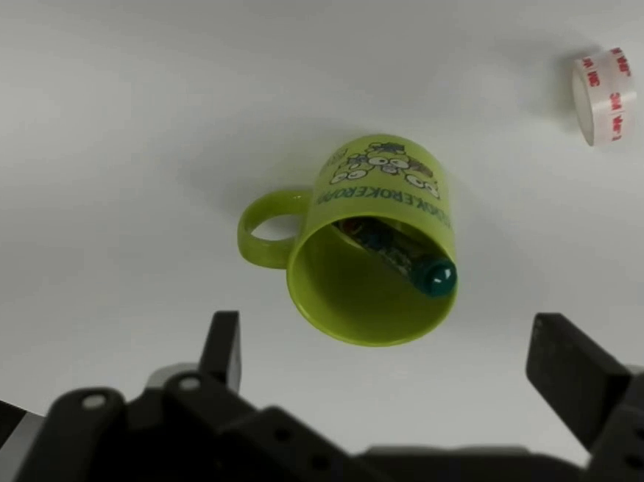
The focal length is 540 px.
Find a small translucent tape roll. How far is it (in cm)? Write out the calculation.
Location: (603, 87)
Edges: (595, 54), (614, 140)
Size in the image = sqrt((614 - 595)^2 + (140 - 54)^2) = 88 px
Actual size ≈ 4.2 cm
Distance = focal length * actual size / size in the image = 540 * 4.2 / 88 = 25.8 cm
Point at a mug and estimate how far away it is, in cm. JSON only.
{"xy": [380, 181], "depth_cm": 27.0}
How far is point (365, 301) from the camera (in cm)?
31.7
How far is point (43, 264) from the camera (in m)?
0.438
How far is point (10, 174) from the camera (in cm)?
39.0
